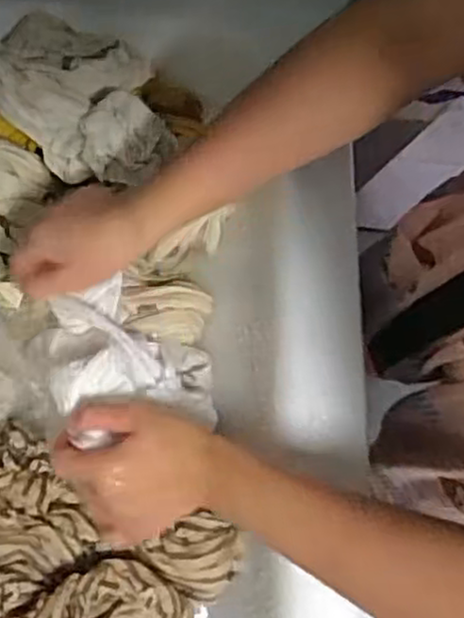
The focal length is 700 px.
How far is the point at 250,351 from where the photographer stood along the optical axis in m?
0.617

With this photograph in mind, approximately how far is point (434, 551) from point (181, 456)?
0.501ft

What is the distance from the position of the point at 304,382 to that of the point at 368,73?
0.872ft

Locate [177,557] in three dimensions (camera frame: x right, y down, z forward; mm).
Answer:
(-46, 178, 568)

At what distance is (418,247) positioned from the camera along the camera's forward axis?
0.597 metres

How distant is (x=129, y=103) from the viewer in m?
0.580

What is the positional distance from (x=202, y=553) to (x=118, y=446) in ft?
0.405

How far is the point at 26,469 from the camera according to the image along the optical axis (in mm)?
562

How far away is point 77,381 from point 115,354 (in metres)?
0.039

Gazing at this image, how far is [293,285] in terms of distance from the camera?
2.022ft

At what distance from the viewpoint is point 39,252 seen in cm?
50.3

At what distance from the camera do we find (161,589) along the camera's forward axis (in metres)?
0.550

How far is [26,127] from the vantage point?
58.2 cm

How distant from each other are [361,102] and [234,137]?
0.081 meters

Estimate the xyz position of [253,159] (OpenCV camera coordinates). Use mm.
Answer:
(13, -99, 459)

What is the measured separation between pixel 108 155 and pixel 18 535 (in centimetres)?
30.4

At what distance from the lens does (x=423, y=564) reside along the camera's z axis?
1.447ft

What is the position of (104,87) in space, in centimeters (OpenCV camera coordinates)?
(-11.3, -19.9, 59.5)
